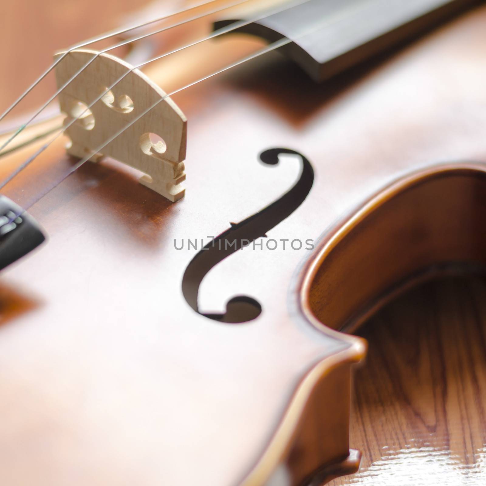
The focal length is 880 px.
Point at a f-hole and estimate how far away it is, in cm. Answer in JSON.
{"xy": [246, 234], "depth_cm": 21.6}
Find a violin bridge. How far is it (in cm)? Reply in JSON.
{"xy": [122, 114], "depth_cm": 21.7}
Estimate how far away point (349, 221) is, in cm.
21.9
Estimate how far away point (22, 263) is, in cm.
19.7
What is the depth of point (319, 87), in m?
0.27
